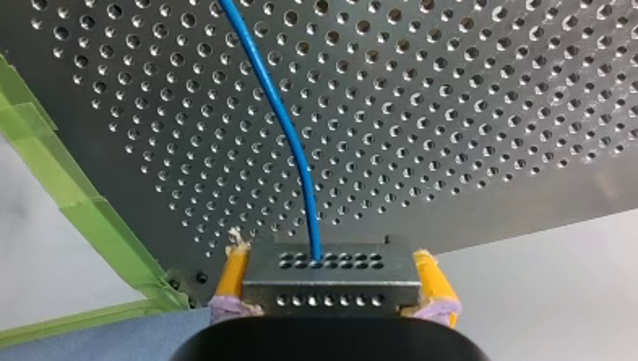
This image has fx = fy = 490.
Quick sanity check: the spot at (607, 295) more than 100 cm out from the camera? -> no
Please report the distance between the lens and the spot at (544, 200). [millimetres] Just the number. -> 390
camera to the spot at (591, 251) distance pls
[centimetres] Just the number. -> 43
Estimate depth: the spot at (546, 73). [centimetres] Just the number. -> 32
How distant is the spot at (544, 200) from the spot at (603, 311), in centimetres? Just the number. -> 18
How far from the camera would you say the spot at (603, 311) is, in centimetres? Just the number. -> 48
